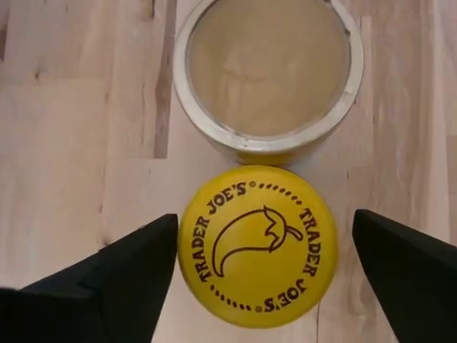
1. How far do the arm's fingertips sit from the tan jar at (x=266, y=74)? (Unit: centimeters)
The tan jar at (x=266, y=74) lies roughly 5.2 centimeters from the fingertips.
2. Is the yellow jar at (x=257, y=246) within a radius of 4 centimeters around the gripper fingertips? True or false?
True
